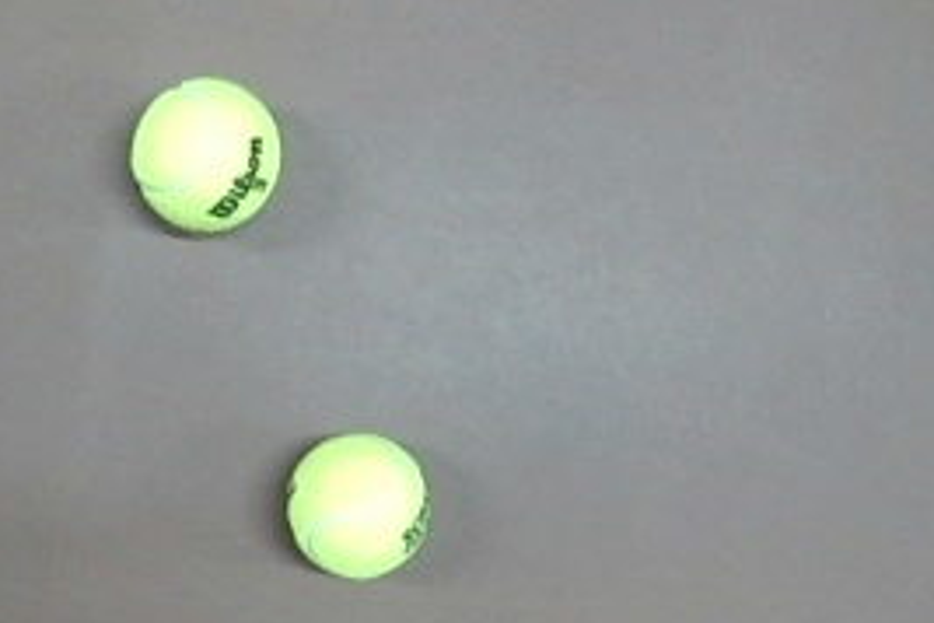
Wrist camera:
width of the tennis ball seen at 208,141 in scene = 0.066 m.
